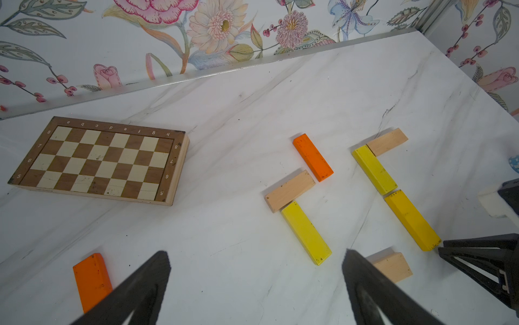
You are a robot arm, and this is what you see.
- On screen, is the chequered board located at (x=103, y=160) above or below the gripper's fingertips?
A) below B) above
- B) above
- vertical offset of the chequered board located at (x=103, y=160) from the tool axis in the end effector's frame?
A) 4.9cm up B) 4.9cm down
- B) 4.9cm down
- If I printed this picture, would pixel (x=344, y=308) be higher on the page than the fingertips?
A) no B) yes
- A) no
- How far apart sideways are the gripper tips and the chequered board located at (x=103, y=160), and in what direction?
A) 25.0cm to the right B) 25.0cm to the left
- B) 25.0cm to the left
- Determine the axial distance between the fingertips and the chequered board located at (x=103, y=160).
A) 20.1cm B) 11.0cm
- A) 20.1cm
